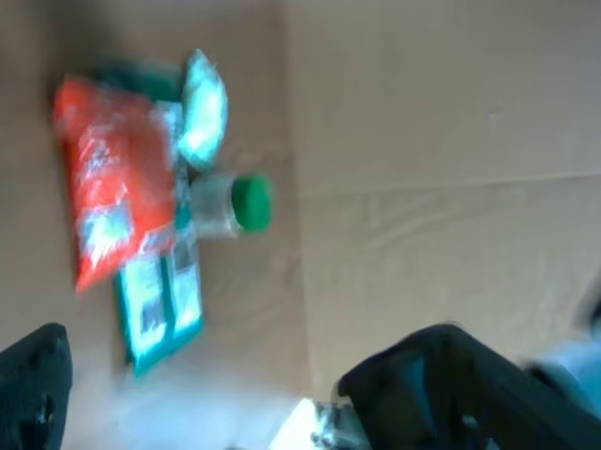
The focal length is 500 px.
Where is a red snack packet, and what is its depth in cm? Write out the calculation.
Pixel: (110, 125)
Edge pixels: (106, 90), (129, 259)
Apparent size = √((129 − 106)² + (259 − 90)²) = 171 px
Real size ≈ 14.8 cm
Distance = focal length × real size / apparent size = 500 × 14.8 / 171 = 43.3 cm
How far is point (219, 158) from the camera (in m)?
0.675
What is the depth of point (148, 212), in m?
0.439
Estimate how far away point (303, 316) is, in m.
0.953
